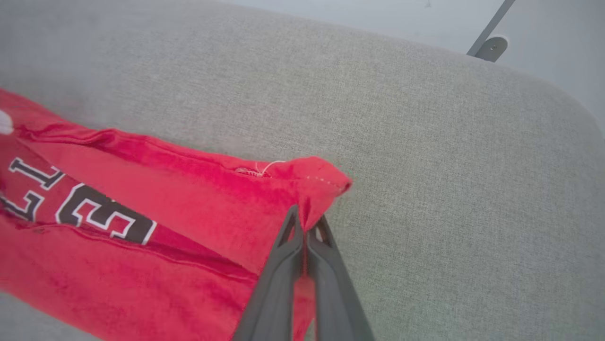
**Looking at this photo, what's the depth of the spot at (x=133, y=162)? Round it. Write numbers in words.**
Eight inches.

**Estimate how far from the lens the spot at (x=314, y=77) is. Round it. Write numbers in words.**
Ten inches.

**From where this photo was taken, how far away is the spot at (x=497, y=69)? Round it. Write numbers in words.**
Eleven inches.

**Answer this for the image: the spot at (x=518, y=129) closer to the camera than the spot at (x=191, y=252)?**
No.

